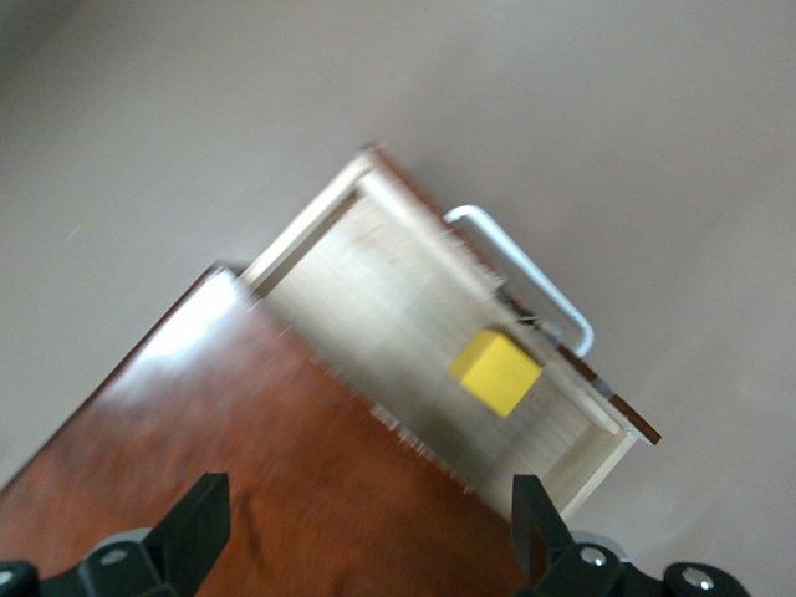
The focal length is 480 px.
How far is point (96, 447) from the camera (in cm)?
30.3
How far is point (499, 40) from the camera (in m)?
0.528
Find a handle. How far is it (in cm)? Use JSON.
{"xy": [474, 214], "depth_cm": 39.9}
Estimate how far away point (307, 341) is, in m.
0.405
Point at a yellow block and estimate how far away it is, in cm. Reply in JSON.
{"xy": [493, 367], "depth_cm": 38.1}
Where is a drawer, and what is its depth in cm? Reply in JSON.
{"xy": [368, 274], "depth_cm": 41.1}
